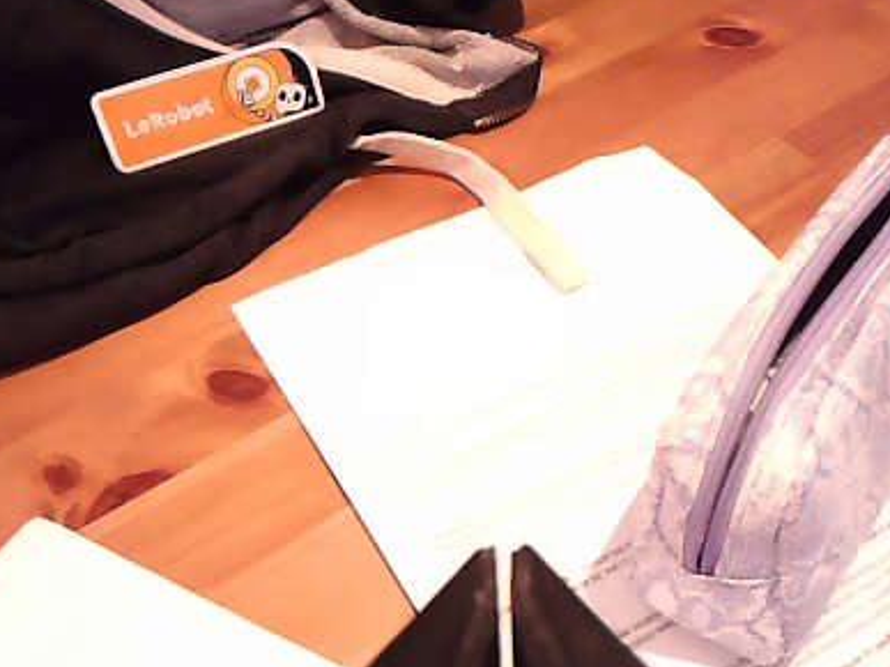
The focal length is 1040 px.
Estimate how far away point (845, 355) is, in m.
0.287
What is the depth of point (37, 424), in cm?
37.1
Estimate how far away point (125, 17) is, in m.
0.449
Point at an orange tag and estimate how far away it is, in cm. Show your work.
Location: (205, 104)
Edges: (102, 137), (315, 70)
Size in the image = √((315 − 102)² + (137 − 70)²) = 223 px
Real size ≈ 10.1 cm
Distance = focal length × real size ÷ size in the image = 1040 × 10.1 ÷ 223 = 47.1 cm
